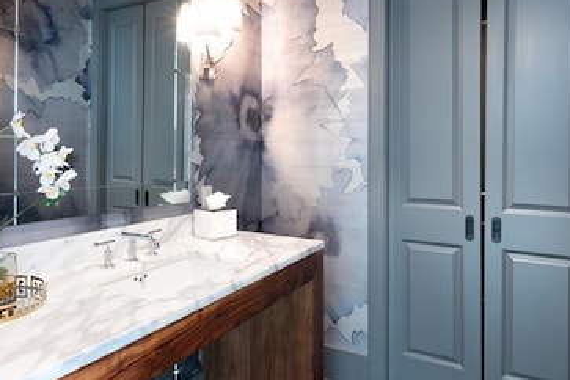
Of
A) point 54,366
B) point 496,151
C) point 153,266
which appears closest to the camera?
point 54,366

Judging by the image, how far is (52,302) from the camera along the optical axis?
1.18 metres

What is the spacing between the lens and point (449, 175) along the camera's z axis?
212 cm

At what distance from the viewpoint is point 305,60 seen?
2385mm

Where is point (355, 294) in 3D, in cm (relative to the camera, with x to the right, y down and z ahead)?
(38, 55, 232)

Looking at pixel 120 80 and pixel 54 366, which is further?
pixel 120 80

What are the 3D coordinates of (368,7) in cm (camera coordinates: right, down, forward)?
(42, -92, 220)

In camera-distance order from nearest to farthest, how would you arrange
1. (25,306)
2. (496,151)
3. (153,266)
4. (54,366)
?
(54,366)
(25,306)
(153,266)
(496,151)

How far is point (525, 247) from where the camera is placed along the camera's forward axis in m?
1.97

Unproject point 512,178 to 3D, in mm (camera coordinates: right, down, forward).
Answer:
(1036, -54, 1986)

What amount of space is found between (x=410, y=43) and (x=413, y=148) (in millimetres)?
527

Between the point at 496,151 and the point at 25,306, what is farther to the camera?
the point at 496,151

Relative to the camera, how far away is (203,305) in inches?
47.7

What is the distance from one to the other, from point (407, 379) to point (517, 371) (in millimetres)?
521

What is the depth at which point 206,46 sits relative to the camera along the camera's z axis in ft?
6.89

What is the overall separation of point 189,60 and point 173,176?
0.54 meters

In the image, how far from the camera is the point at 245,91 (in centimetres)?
240

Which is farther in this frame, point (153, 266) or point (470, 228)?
point (470, 228)

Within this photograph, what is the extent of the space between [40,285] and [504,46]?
2.04m

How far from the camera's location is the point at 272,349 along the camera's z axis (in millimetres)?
1934

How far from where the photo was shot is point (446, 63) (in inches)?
83.0

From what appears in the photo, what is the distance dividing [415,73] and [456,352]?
139 centimetres

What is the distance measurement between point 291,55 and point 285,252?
1206 mm
